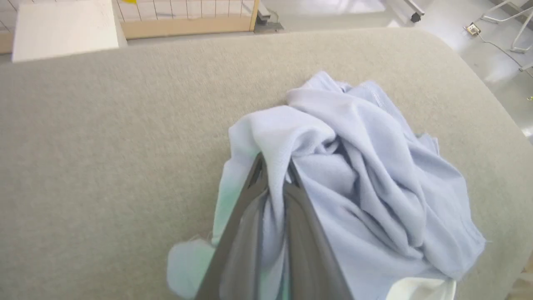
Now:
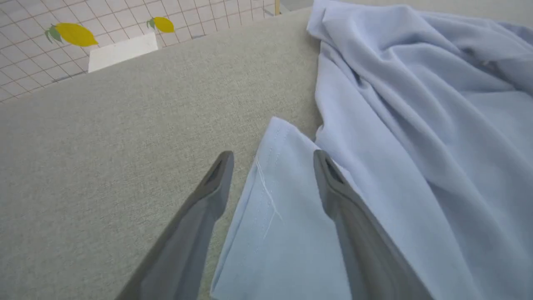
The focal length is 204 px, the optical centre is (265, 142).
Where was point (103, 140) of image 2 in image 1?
[73, 187]
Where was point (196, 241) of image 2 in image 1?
on the gripper
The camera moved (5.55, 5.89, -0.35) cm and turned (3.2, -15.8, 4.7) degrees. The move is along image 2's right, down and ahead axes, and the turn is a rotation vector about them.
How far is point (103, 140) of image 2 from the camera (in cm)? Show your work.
Same point in image 1: (73, 187)
Lens distortion: too large to triangulate
Depth by eye ≈ 19.3 cm
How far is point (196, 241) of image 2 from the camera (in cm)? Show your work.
Same point in image 1: it moves with the camera, so can't triangulate
Depth by eye ≈ 6.5 cm
